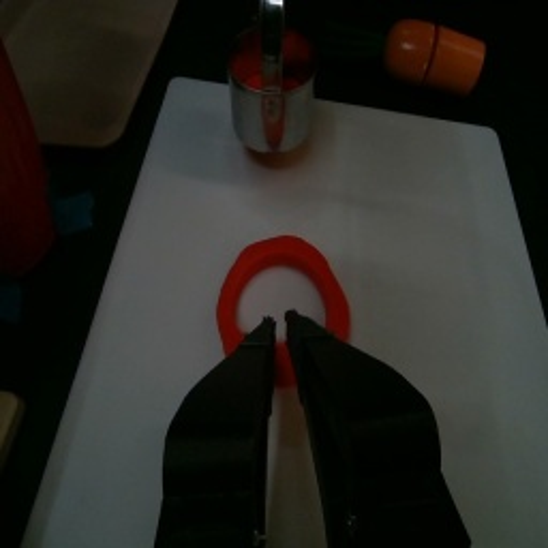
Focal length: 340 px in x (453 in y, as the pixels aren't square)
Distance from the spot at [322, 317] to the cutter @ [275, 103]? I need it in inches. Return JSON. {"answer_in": 3.2}
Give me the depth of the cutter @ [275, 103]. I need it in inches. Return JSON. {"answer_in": 6.3}
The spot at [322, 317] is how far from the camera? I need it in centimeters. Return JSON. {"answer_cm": 15.7}
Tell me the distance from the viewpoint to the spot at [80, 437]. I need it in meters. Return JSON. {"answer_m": 0.132}
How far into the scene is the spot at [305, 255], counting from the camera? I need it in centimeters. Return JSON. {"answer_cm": 16.2}
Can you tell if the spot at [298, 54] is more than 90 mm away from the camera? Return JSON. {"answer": true}
